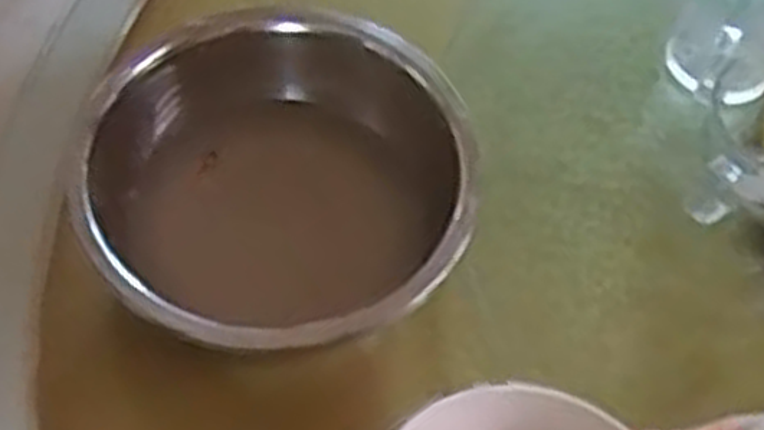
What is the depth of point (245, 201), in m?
0.68
